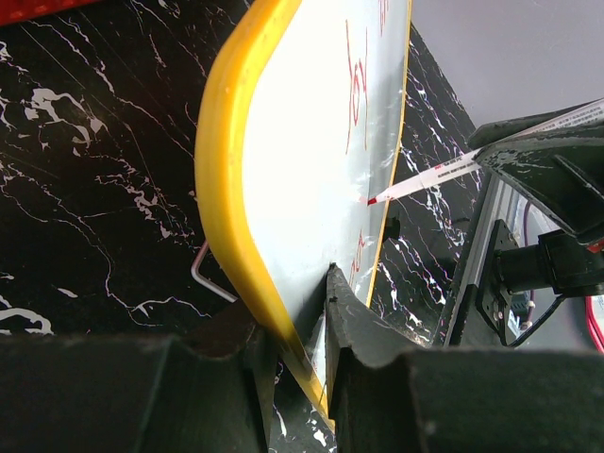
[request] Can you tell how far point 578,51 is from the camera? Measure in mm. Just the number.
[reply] 585
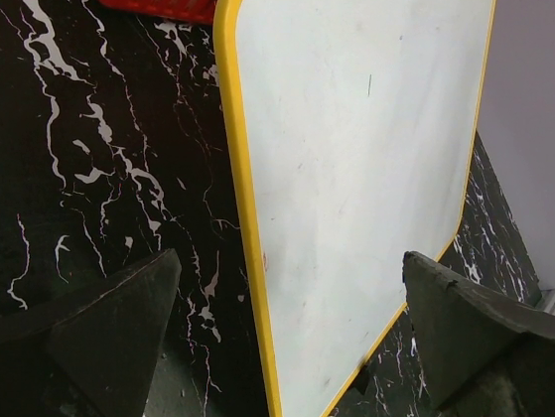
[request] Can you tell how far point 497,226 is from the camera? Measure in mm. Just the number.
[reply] 646
